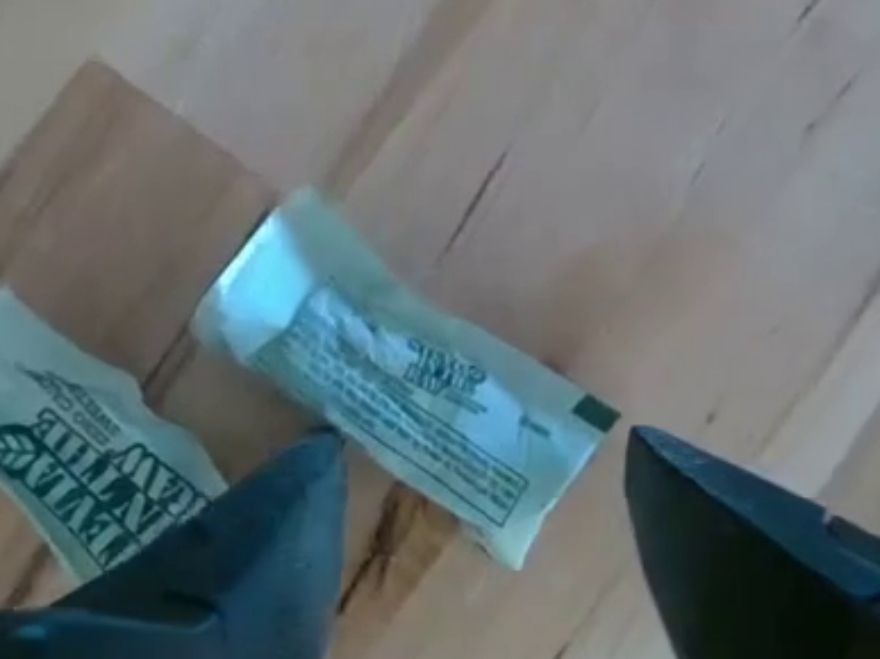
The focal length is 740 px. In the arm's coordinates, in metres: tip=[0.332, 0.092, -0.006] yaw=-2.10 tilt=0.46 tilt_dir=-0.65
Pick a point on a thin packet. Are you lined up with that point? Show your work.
Thin packet: at (462, 414)
Spot straight below the gripper: (495, 452)
Gap right in the picture: about -0.005 m
Gap up in the picture: about 0.005 m
Picture right, in the arm's axes = (cos(yaw), sin(yaw)) = (cos(-2.10), sin(-2.10)) = (-0.505, -0.863)
Picture up, in the arm's axes = (-sin(yaw), cos(yaw)) = (0.863, -0.505)
Move = gap right * picture right + gap up * picture up = -0.005 * (-0.505, -0.863) + 0.005 * (0.863, -0.505) = (0.007, 0.002) m
Goal = tip + move = (0.332, 0.092) + (0.007, 0.002) = (0.339, 0.094) m
Length of the move = sqrt(0.007^2 + 0.002^2) = 0.007 m
Lined up (within 0.02 m)? 0.007 < 0.02, so yes
